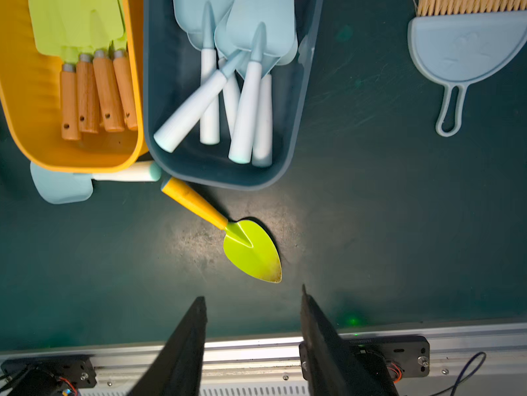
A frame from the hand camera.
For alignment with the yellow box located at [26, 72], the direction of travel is left.
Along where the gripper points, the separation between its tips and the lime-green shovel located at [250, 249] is 20.0 centimeters.
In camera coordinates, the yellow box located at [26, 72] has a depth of 26.3 centimeters.
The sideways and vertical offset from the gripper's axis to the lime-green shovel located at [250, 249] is 0.4 centimeters left and 14.0 centimeters down.
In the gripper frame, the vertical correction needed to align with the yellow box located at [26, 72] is 8.4 centimeters up.
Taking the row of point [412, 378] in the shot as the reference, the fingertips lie above it.
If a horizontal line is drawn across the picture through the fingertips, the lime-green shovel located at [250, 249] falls above it.
